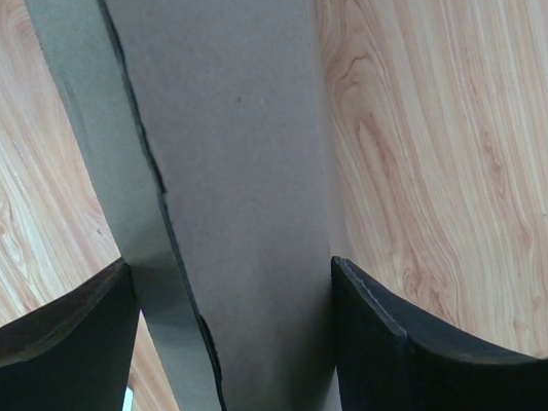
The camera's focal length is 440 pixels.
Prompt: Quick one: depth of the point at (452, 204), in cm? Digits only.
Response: 35.1

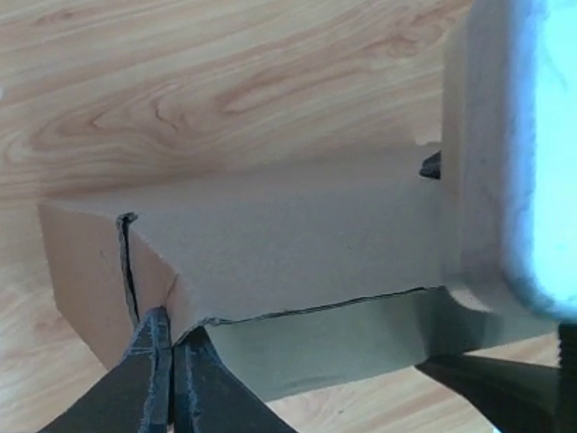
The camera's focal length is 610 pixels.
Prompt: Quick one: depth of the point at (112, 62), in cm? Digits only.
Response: 37.1

